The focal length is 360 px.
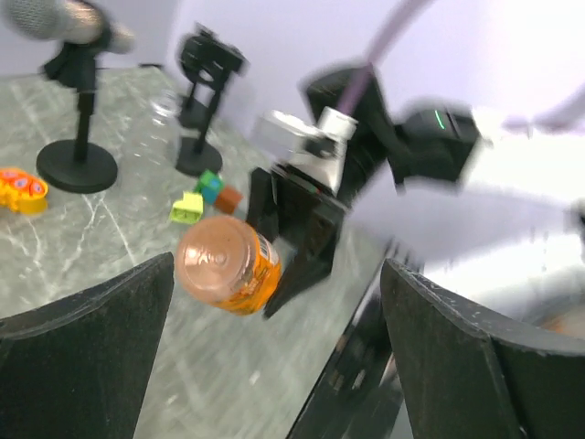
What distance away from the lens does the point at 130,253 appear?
499mm

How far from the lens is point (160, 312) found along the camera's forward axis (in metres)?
0.133

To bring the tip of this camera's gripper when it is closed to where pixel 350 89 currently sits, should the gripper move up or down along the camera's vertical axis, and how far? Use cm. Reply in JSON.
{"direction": "up", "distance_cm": 13.2}

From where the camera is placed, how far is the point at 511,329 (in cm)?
7.6

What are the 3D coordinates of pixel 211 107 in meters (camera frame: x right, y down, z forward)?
(-0.136, -0.196, 0.611)

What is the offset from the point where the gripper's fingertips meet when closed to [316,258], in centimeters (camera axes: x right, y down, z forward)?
(2.7, 1.3, 15.5)

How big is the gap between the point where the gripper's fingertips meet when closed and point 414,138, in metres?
0.232

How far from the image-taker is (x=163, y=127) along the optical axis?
718mm

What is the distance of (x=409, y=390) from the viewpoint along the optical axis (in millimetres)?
110

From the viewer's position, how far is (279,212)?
342 millimetres

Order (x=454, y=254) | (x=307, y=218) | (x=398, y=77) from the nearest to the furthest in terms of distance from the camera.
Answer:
(x=307, y=218) < (x=398, y=77) < (x=454, y=254)

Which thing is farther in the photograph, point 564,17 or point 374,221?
point 374,221

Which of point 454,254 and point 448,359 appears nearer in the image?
point 448,359

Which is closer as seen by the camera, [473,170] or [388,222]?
[473,170]

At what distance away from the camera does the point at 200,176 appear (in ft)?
2.183

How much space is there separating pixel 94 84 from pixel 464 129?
1.359 feet

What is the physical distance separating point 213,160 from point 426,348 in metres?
0.646

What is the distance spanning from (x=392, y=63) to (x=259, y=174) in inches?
18.95

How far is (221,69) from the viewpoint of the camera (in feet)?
1.868

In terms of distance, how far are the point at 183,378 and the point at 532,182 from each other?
0.432 metres

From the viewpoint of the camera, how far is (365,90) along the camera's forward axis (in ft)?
1.018

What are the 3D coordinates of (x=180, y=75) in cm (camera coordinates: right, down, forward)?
(-27.3, -36.0, 87.7)

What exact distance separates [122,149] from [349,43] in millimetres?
462

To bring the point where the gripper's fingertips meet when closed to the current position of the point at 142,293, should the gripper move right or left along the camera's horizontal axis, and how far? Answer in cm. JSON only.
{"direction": "left", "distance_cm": 4.2}

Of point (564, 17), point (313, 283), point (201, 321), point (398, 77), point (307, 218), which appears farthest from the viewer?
point (398, 77)

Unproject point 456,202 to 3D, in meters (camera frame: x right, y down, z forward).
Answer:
(0.330, -0.038, 0.712)

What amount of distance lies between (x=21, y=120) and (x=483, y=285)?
72.4cm
